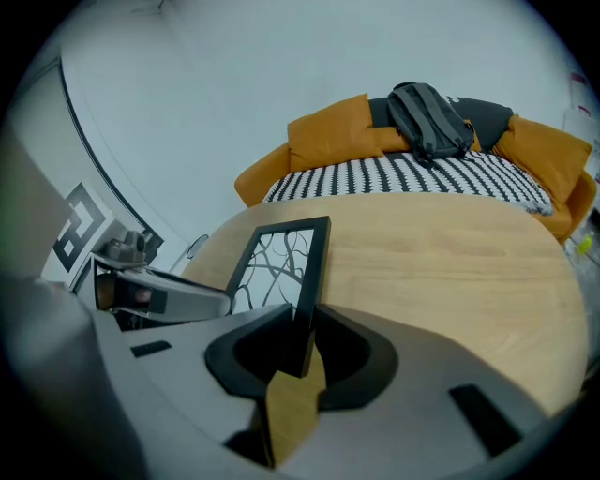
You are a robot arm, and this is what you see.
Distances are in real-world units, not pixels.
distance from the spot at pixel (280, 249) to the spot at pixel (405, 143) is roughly 78.1 cm
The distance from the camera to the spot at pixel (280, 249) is 15.4 cm.
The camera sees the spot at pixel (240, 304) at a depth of 13.7 cm.
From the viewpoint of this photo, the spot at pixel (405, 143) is 51.3 cm away.
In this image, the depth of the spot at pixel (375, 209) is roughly 26.4 cm.
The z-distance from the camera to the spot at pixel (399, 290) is 15.3 cm.
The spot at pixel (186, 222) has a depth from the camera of 94.0 cm.
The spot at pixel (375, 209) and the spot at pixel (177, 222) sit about 127.4 cm from each other.
